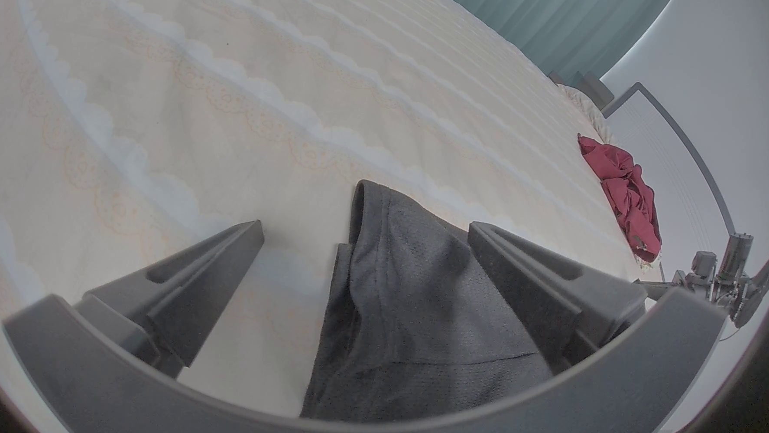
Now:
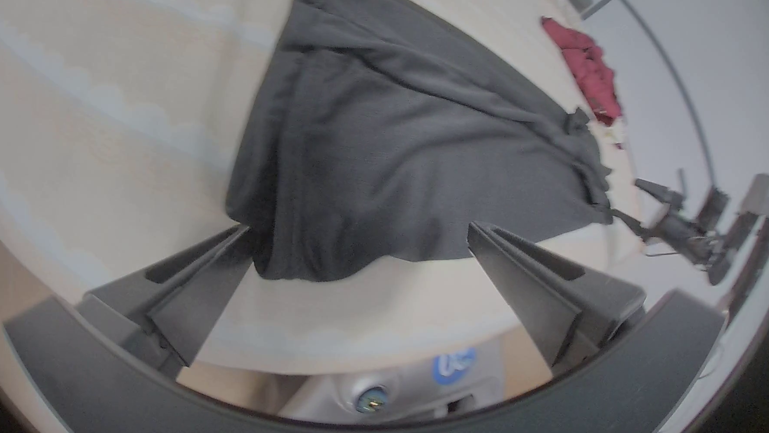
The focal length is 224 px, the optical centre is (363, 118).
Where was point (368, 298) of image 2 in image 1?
out of view
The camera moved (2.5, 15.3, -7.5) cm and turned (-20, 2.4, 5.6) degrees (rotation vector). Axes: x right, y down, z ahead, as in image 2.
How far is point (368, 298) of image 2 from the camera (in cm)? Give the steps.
In image 1: out of view, so can't triangulate
Depth ≈ 9.6 cm
